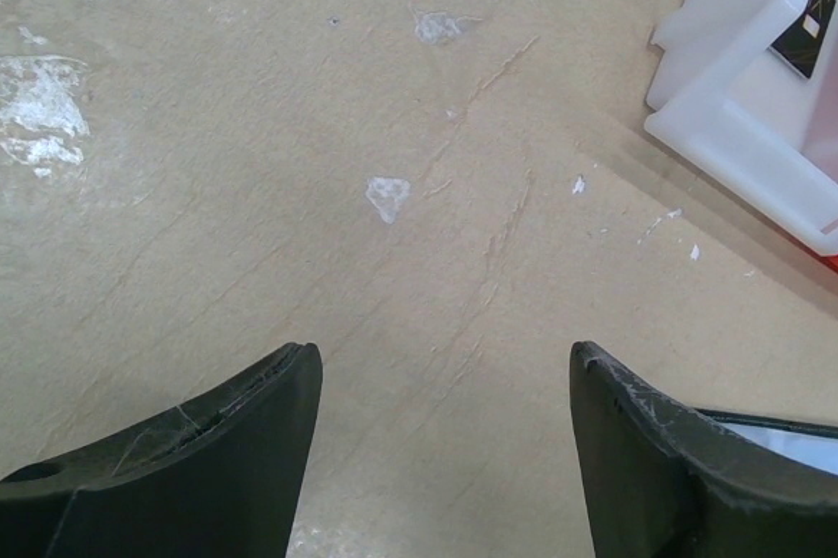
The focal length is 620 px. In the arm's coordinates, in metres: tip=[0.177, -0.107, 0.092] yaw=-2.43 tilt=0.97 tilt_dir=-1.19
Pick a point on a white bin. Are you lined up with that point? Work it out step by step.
White bin: pixel (830, 147)
Where the gripper would land if it went straight down: (352, 336)
Offset right in the image ≈ 0.232 m
Offset up in the image ≈ 0.091 m
Image right, in the arm's axes = (cos(yaw), sin(yaw)) = (cos(-2.43), sin(-2.43)) = (-0.757, -0.653)
Image up, in the arm's axes = (-sin(yaw), cos(yaw)) = (0.653, -0.757)
Move = offset right * image right + offset up * image up = 0.232 * (-0.757, -0.653) + 0.091 * (0.653, -0.757) = (-0.116, -0.220) m
Goal = tip + move = (0.177, -0.107) + (-0.116, -0.220) = (0.061, -0.327) m
Length of the move = sqrt((-0.116)^2 + (-0.220)^2) = 0.249 m
Lined up (within 0.02 m)? 0.249 >= 0.02, so no
